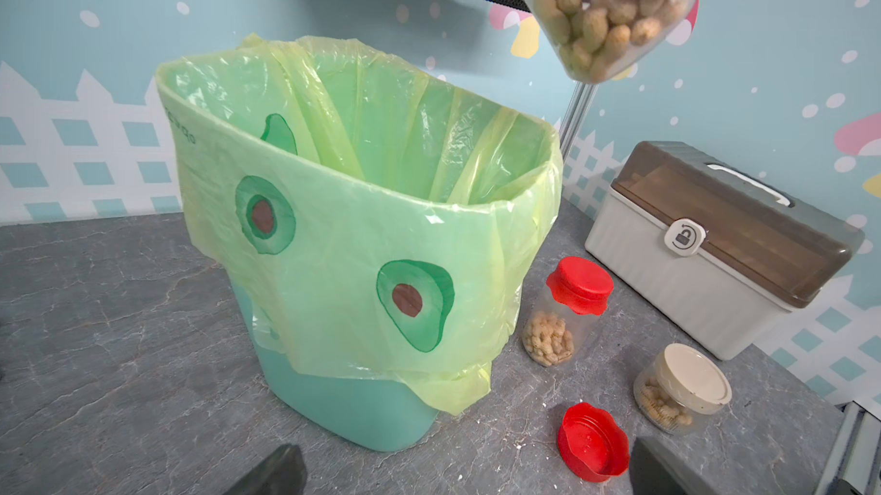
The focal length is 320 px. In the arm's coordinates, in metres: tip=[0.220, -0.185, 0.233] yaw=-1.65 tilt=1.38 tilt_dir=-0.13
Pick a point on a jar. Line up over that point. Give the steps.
Jar: at (682, 389)
Spot straight below the gripper: below the image
Offset right in the image: about 0.291 m
Offset up in the image: about 0.171 m
Image right, in the arm's axes = (cos(yaw), sin(yaw)) = (cos(-1.65), sin(-1.65)) = (-0.079, -0.997)
Image up, in the arm's axes = (-sin(yaw), cos(yaw)) = (0.997, -0.079)
Move = offset right * image right + offset up * image up = 0.291 * (-0.079, -0.997) + 0.171 * (0.997, -0.079) = (0.147, -0.304) m
Goal = tip + move = (0.220, -0.185) + (0.147, -0.304) = (0.367, -0.489) m
Distance to move = sqrt(0.147^2 + (-0.304)^2) = 0.338 m
Lined up before the move (within 0.02 m)? 0.338 >= 0.02, so no
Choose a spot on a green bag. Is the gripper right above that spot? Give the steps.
Green bag: at (370, 190)
Spot straight below the gripper: below the image
Offset right in the image: about -0.046 m
Offset up in the image: about 0.076 m
Image right, in the arm's axes = (cos(yaw), sin(yaw)) = (cos(-1.65), sin(-1.65)) = (-0.079, -0.997)
Image up, in the arm's axes = (-sin(yaw), cos(yaw)) = (0.997, -0.079)
Move = offset right * image right + offset up * image up = -0.046 * (-0.079, -0.997) + 0.076 * (0.997, -0.079) = (0.079, 0.040) m
Goal = tip + move = (0.220, -0.185) + (0.079, 0.040) = (0.299, -0.145) m
Distance to move = sqrt(0.079^2 + 0.040^2) = 0.089 m
Lined up (within 0.02 m)? 0.089 >= 0.02, so no
